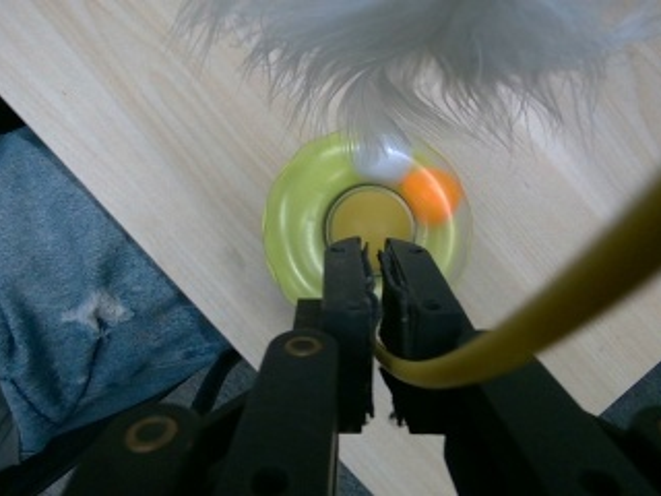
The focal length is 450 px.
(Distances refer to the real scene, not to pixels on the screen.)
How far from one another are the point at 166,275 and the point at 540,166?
0.680 ft

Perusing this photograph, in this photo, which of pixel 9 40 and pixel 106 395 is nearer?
pixel 9 40

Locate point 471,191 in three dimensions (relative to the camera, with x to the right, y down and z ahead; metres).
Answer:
(0.074, -0.030, 0.232)

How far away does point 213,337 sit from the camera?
0.933 feet

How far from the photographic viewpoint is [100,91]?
224mm

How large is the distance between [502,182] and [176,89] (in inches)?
6.81

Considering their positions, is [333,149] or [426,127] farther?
[426,127]

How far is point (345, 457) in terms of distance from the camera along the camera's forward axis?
237mm

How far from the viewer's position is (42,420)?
26.2 cm

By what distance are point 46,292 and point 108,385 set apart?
0.07 metres

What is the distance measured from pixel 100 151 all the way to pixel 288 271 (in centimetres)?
12.6

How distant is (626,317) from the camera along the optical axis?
238mm

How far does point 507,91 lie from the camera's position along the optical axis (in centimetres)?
23.0

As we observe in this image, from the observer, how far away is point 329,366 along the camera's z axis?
0.07 m

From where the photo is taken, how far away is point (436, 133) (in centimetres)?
23.0

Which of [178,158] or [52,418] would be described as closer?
[178,158]

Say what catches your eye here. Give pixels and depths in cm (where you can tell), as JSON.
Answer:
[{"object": "yellow cord", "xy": [618, 257]}, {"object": "yellow-green dish", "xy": [296, 222], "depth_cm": 17.3}]

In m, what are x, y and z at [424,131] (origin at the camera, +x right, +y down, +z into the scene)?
(0.049, -0.060, 0.231)
